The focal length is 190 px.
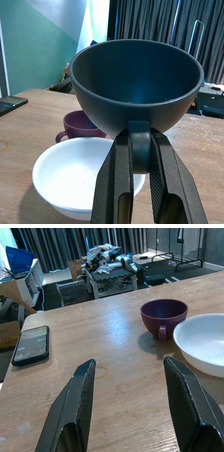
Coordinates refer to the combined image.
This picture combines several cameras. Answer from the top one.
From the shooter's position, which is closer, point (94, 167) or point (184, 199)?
point (184, 199)

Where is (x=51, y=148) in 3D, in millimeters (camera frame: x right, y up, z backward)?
(-90, -54, -279)

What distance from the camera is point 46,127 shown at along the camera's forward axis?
1.448 feet

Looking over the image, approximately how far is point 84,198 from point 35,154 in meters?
0.137

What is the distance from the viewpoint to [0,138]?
0.382 m

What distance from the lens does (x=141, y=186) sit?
0.244 metres

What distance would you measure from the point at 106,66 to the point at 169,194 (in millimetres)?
123

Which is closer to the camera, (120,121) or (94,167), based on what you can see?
(120,121)

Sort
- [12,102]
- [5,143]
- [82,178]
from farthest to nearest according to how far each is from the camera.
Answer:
[12,102] → [5,143] → [82,178]

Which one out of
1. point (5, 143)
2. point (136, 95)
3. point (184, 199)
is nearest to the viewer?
point (184, 199)

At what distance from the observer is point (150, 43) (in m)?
0.158

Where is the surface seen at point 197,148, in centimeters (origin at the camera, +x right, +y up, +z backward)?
(18.6, -8.0, -40.8)

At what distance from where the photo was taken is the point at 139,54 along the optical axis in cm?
16.5

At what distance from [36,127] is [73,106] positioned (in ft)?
0.527

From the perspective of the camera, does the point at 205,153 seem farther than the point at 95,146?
Yes

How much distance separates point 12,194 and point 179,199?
26.2cm

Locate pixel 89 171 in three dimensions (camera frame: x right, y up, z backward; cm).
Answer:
(-3.5, -9.3, -29.4)

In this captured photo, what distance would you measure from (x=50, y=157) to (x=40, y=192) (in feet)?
0.228

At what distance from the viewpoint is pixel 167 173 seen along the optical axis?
0.070m

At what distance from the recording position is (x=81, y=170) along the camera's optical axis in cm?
29.2

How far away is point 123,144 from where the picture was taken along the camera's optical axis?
0.273ft

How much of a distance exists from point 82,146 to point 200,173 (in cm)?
21.2

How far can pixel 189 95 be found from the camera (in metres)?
0.103
